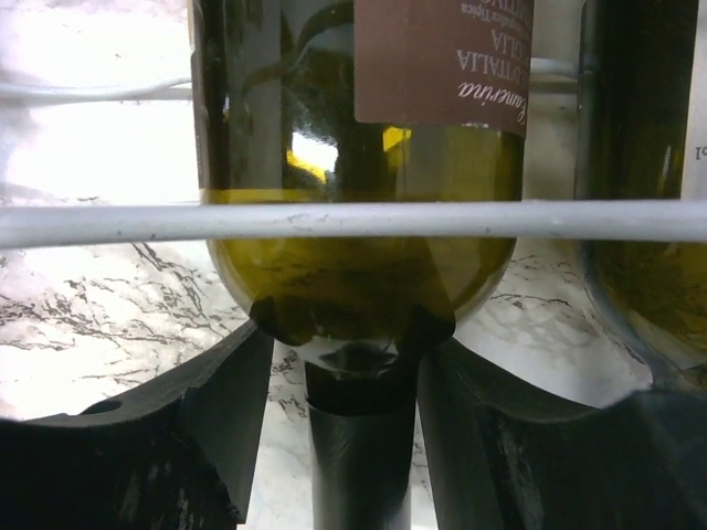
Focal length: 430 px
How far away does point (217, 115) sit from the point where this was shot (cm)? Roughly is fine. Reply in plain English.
Roughly 8 cm from the viewpoint.
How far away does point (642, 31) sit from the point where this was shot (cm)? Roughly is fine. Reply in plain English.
Roughly 9 cm from the viewpoint.
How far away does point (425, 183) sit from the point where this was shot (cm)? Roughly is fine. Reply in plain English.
Roughly 7 cm from the viewpoint.
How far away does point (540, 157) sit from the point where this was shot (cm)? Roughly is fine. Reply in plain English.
Roughly 15 cm from the viewpoint.
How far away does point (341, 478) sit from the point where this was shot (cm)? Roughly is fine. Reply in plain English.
Roughly 11 cm from the viewpoint.
